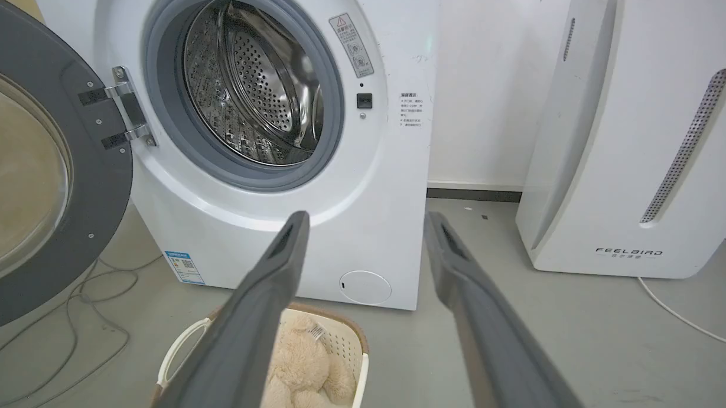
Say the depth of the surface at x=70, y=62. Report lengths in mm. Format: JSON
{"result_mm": 400}

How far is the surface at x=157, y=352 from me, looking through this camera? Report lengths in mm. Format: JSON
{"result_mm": 627}

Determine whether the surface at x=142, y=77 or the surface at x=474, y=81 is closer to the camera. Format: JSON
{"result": "surface at x=142, y=77"}

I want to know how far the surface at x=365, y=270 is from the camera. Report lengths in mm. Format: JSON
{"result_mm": 598}

